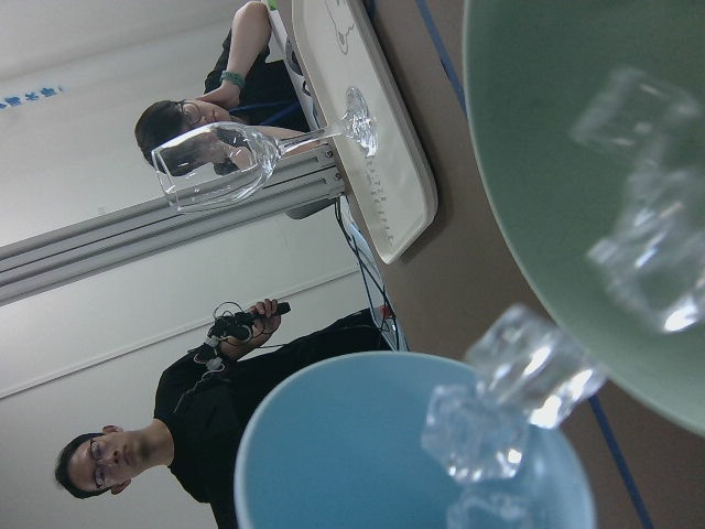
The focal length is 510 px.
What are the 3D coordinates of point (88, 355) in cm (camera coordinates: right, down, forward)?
(-124.2, 41.3, 240.5)

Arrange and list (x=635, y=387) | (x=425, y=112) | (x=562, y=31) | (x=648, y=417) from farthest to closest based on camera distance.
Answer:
(x=425, y=112), (x=648, y=417), (x=562, y=31), (x=635, y=387)

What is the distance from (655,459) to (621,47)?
0.605 feet

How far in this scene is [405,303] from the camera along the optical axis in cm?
60.0

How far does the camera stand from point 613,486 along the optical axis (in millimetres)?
282

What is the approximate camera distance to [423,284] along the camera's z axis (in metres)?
0.501

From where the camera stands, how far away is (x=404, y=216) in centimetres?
47.3

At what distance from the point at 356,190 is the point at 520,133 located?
0.418m

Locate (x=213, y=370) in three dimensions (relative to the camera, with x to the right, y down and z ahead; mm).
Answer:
(-339, 251, 1243)

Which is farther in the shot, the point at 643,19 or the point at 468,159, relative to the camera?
the point at 468,159

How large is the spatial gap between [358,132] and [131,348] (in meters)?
2.262

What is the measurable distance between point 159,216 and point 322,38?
11.64 inches

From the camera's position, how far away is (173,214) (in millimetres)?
646

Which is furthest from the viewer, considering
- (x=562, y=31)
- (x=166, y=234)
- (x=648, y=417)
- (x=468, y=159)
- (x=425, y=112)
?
(x=166, y=234)

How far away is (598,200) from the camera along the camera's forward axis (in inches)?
6.59

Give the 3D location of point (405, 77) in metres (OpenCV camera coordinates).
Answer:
(0.038, -0.135, 0.364)

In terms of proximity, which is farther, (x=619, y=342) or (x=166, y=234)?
(x=166, y=234)

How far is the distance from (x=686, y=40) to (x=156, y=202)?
608 mm

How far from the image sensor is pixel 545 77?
0.535 ft

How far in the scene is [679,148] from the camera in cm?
15.5

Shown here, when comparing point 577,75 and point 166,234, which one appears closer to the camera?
point 577,75

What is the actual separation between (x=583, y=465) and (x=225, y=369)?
1.059 meters

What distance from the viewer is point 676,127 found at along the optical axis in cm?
15.4
